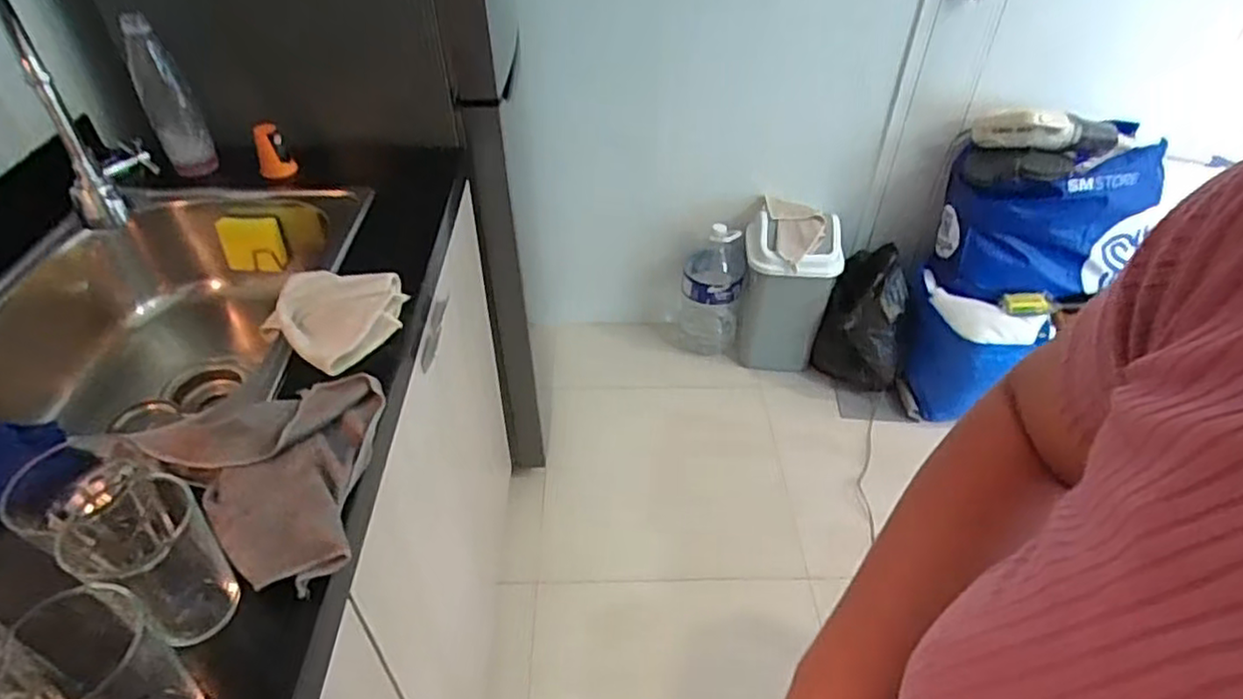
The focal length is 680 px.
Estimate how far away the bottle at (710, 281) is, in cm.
180.9
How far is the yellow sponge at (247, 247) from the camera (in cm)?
93.1
